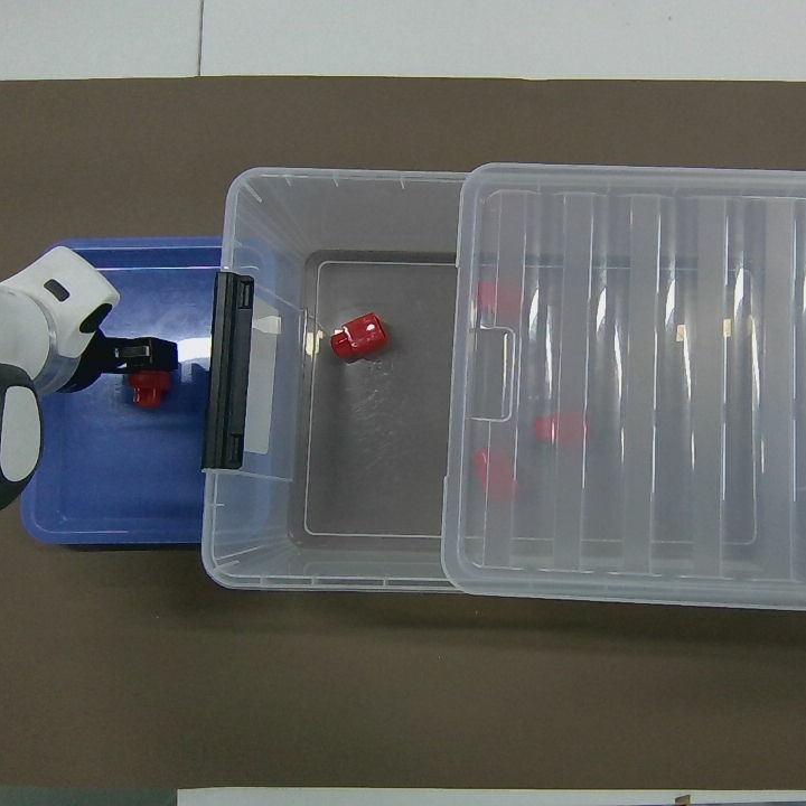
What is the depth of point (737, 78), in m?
0.900
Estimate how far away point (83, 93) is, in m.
0.902
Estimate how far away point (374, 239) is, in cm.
87.9
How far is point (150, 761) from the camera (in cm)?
80.8
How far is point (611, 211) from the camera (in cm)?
70.0
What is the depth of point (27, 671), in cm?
81.7
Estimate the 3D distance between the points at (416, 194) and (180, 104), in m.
0.297
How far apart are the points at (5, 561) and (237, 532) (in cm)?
26.6
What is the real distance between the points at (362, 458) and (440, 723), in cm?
29.6
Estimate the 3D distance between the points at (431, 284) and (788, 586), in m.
0.492
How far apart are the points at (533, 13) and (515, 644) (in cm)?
73.1
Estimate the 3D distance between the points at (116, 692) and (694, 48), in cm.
97.0
